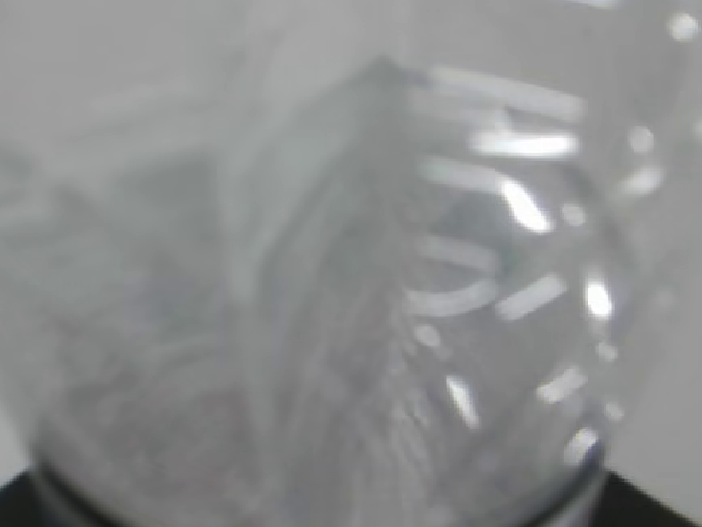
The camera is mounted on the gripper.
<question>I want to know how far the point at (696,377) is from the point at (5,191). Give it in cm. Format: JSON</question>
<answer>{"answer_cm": 31.1}</answer>
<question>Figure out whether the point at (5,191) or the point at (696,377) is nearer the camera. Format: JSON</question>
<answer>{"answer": "point at (5,191)"}</answer>
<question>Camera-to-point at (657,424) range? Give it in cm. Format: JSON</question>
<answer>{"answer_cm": 33.8}</answer>
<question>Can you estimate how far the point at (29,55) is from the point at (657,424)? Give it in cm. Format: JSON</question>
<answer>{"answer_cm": 31.6}</answer>
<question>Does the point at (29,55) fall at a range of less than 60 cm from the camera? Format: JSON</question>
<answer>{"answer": true}</answer>
